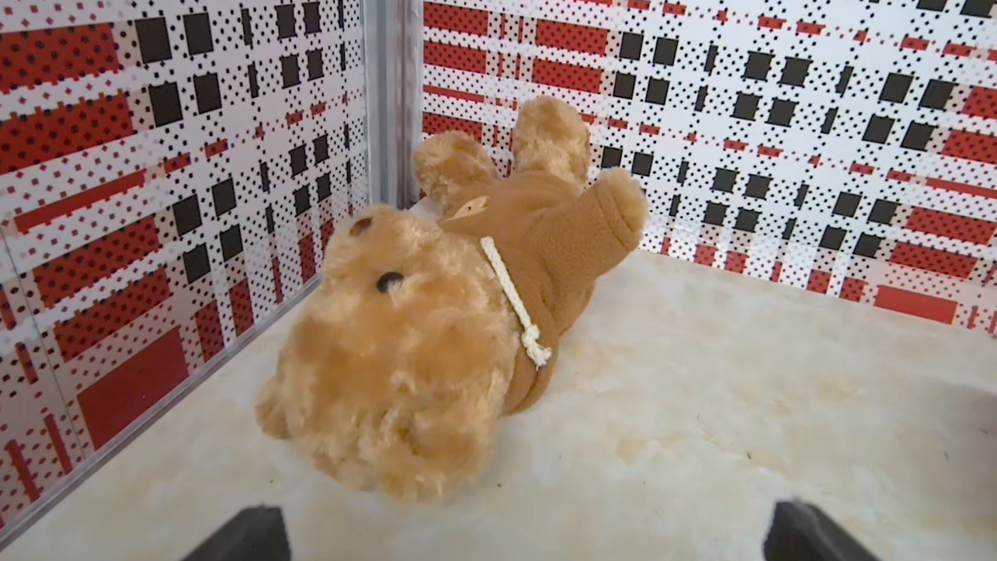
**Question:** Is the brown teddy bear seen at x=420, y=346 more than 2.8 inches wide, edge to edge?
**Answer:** Yes

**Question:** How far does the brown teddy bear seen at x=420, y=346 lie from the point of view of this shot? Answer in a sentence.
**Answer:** From the lens, the brown teddy bear seen at x=420, y=346 is about 8.9 inches away.

